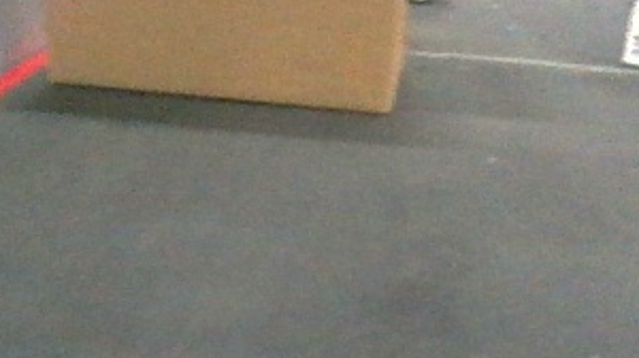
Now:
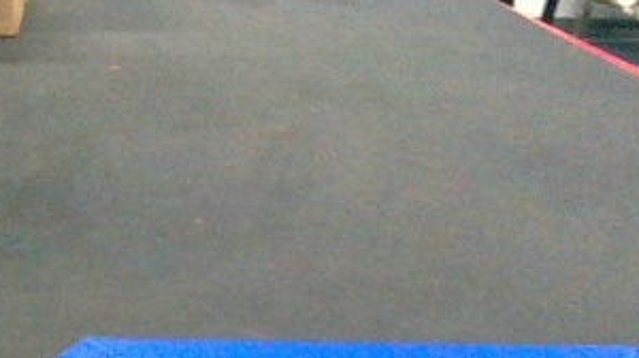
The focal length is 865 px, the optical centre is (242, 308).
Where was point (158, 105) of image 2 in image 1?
[540, 208]
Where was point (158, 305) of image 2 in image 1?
out of view
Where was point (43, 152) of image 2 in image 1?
[422, 249]
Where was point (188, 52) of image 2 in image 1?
[569, 147]
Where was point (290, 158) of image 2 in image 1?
out of view
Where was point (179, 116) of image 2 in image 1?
[564, 223]
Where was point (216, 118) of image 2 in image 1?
[605, 231]
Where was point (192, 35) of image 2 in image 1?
[573, 127]
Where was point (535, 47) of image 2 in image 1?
out of view
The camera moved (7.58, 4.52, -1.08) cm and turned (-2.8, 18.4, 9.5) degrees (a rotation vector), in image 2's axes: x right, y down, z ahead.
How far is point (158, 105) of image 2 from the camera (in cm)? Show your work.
Same point in image 1: (540, 208)
Lens distortion: small
Corrected for the turn = (540, 208) rotated by (2.8, -18.4, -9.5) degrees = (231, 148)
Disparity in x = 231 - 158 = 73 px
Pixels from centre = 231 - 242 = -11 px
Depth = (focal length × move right - pixels from centre × move ahead) / disparity = (865 × 7.58 - (-11) × (-1.08)) / 73 = (6556.7 - 11.88) / 73 = 6544.82 / 73 = 89.7 cm
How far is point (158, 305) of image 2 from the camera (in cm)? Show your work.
Same point in image 1: out of view, so can't triangulate
Estimated depth ≈ 54.1 cm
